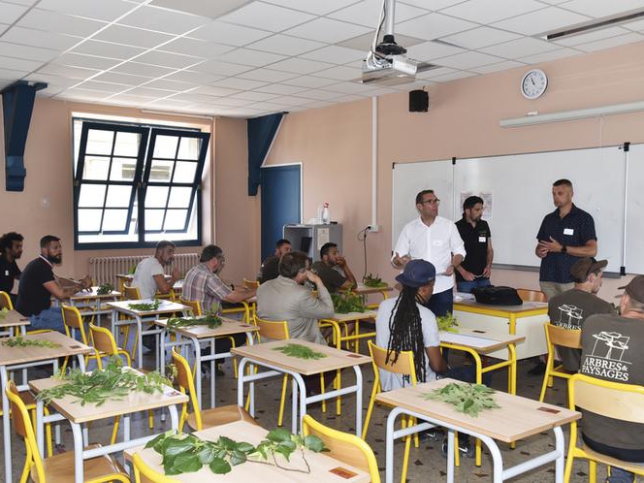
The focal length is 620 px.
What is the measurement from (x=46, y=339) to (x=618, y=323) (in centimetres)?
339

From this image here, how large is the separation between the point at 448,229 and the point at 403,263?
54 centimetres

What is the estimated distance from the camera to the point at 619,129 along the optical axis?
237 inches

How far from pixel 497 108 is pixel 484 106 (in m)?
0.18

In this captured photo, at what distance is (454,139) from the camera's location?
7.57 metres

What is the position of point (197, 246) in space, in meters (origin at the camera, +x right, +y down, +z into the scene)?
(-2.16, 0.09, 10.64)

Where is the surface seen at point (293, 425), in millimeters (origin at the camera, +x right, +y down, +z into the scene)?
(-185, 1187, 3972)

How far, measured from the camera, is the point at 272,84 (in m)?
7.81

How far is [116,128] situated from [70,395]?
7.41 m

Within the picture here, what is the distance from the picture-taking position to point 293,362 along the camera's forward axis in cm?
341

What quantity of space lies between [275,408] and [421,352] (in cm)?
183

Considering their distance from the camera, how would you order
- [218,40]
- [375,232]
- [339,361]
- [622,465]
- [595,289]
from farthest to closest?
1. [375,232]
2. [218,40]
3. [595,289]
4. [339,361]
5. [622,465]

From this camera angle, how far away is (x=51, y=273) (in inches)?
221

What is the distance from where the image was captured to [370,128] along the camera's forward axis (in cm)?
872

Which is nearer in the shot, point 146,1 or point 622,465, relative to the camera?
point 622,465

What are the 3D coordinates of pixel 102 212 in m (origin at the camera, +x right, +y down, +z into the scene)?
(-3.55, -0.46, 9.90)

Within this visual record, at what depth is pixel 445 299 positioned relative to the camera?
528cm

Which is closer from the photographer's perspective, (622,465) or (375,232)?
(622,465)

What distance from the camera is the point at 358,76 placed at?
7309mm

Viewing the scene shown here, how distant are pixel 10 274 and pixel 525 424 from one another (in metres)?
6.06

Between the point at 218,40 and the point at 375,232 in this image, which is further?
the point at 375,232

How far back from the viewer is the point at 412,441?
424cm

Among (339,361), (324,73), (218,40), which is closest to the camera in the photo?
(339,361)
